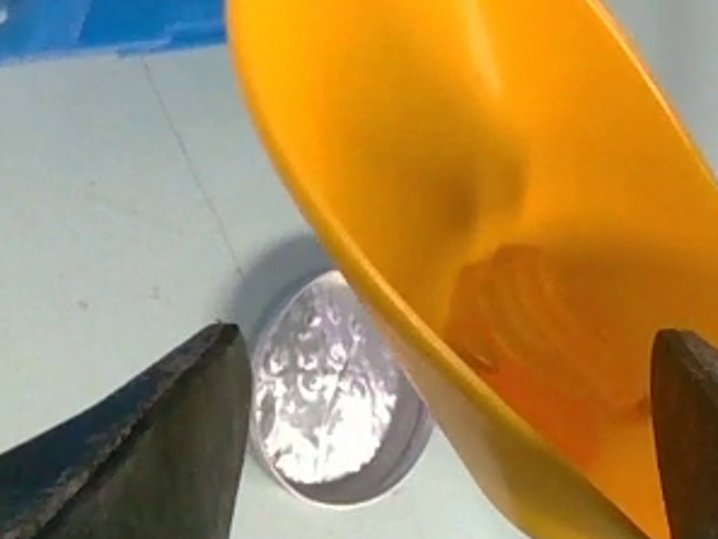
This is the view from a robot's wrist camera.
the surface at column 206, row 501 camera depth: 129 millimeters
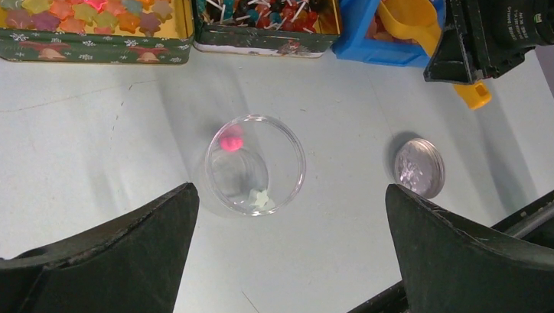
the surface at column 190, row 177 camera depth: 343 millimeters
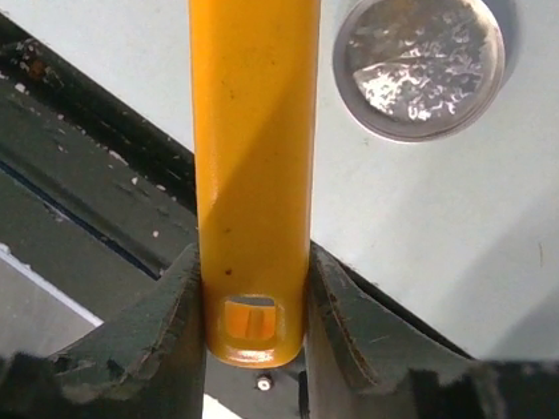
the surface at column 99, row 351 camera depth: 80 millimeters
